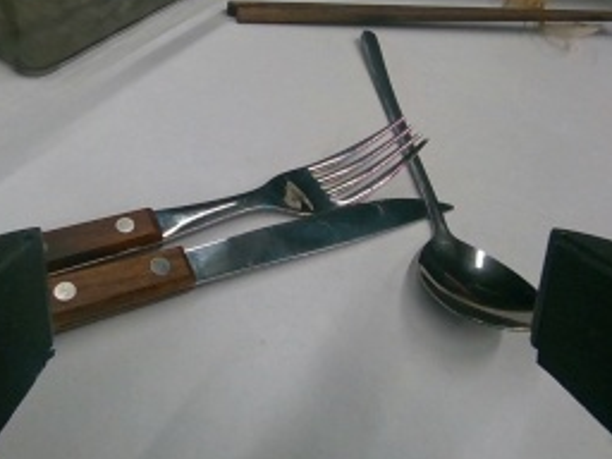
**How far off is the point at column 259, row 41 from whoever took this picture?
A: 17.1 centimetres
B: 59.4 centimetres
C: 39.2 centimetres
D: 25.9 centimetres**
D

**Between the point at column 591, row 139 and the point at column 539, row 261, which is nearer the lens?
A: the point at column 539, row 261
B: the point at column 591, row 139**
A

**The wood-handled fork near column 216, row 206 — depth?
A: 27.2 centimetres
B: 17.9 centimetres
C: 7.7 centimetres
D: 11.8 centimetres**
B

